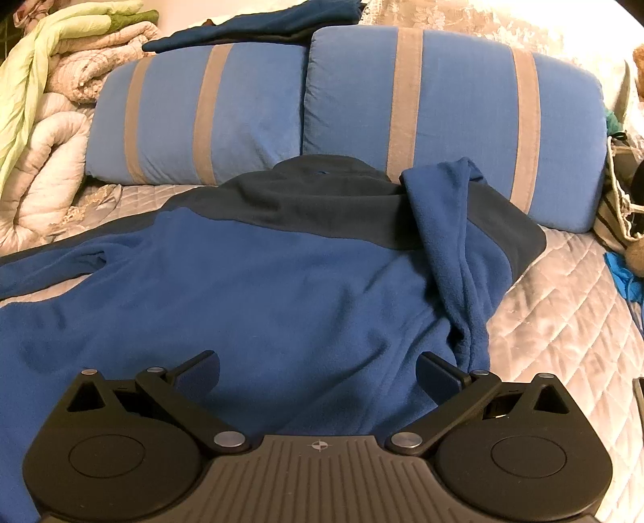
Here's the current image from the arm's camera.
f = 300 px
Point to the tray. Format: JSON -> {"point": null}
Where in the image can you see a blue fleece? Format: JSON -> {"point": [262, 289]}
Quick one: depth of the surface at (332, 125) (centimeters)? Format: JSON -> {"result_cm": 46.4}
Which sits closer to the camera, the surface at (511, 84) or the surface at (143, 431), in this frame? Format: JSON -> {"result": "surface at (143, 431)"}
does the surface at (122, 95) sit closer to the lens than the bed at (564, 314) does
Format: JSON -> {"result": false}
